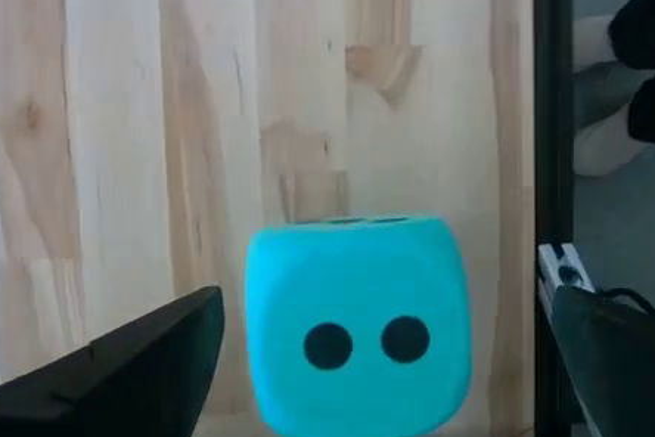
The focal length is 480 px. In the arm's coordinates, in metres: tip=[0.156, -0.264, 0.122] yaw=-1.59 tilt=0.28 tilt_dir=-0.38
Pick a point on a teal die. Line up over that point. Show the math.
Teal die: pixel (356, 325)
Going straight down, the gripper lands at: (363, 263)
Error right in the image ≈ -0.003 m
Error up in the image ≈ -0.021 m
Image right, in the arm's axes = (cos(yaw), sin(yaw)) = (cos(-1.59), sin(-1.59)) = (-0.019, -1.000)
Image up, in the arm's axes = (-sin(yaw), cos(yaw)) = (1.000, -0.019)
Move = error right × image right + error up × image up = -0.003 × (-0.019, -1.000) + (-0.021) × (1.000, -0.019) = (-0.021, 0.003) m
Goal = tip + move = (0.156, -0.264) + (-0.021, 0.003) = (0.135, -0.261) m
Distance to move = √((-0.021)² + 0.003²) = 0.021 m
Lined up before the move (within 0.02 m)? 0.021 ≥ 0.02, so no
